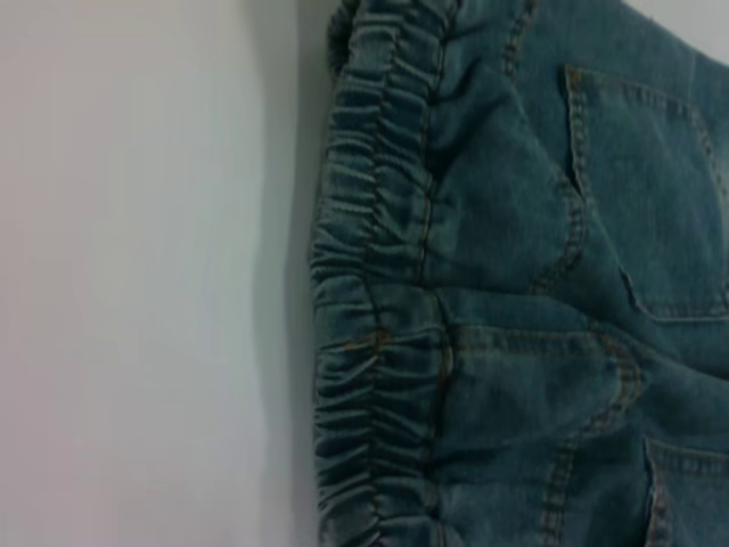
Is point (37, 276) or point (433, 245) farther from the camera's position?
point (433, 245)

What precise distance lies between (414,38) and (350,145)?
0.149 ft

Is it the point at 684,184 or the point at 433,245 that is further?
the point at 684,184

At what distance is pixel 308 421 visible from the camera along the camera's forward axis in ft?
0.698

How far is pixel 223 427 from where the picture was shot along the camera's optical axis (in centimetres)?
19.7

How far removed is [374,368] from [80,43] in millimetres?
125

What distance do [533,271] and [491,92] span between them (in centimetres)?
6.9

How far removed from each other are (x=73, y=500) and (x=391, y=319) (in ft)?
0.338

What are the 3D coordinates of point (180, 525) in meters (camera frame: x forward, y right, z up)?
(0.187, -0.047, -0.067)

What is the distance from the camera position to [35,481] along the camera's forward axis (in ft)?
0.555

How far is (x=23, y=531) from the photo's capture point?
166 millimetres

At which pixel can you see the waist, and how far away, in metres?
(370, 331), 0.218 metres

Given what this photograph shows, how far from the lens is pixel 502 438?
23.2 centimetres

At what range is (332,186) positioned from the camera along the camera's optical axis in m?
0.222

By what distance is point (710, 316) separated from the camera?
33.0cm

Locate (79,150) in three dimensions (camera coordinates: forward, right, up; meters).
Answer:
(0.188, -0.074, 0.034)

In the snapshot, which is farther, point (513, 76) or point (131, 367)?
point (513, 76)

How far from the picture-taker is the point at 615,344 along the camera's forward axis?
0.273 meters
